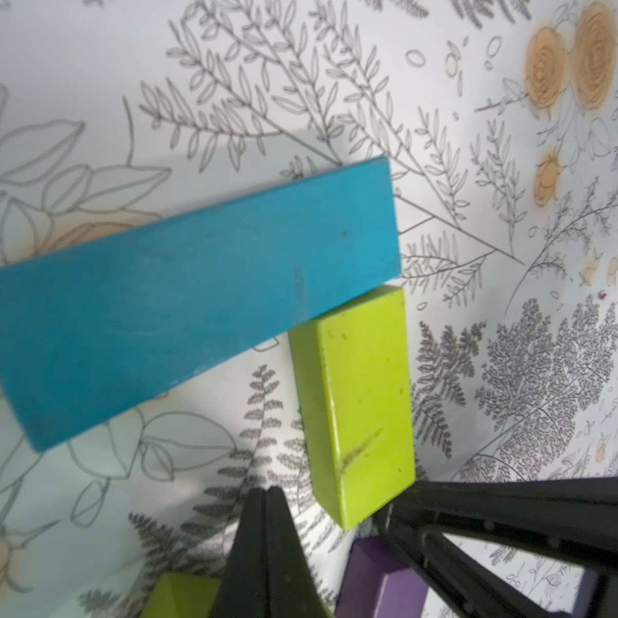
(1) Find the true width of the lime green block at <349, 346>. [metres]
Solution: 0.031 m
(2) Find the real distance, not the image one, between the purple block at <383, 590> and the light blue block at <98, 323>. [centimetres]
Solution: 12.1 cm
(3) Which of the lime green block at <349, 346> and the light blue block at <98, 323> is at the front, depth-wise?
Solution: The light blue block
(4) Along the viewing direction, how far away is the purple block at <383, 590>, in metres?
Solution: 0.113 m
